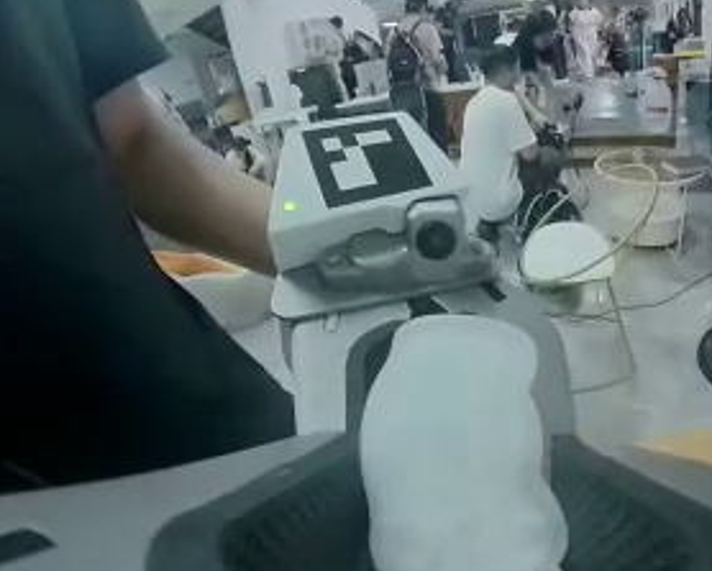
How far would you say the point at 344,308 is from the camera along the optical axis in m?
0.170

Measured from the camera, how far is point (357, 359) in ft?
0.505

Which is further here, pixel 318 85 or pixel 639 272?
pixel 318 85

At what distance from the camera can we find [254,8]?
4412mm

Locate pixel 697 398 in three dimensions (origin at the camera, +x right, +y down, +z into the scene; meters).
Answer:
(1.141, 0.433, 0.981)

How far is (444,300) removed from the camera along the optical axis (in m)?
0.165

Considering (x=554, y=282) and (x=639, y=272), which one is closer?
(x=554, y=282)

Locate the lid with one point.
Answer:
[449,444]

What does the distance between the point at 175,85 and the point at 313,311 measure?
606.1 cm

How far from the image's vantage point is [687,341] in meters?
1.163

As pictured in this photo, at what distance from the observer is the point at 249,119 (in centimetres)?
523.4

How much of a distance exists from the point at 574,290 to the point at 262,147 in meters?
4.258

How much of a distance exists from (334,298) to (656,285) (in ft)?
6.210

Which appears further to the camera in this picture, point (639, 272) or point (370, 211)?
point (639, 272)

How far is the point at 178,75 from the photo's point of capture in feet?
16.064

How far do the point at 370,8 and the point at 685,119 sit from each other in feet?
17.147

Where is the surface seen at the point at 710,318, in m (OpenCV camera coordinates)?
(1.457, 0.181, 1.183)

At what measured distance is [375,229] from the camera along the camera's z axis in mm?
171
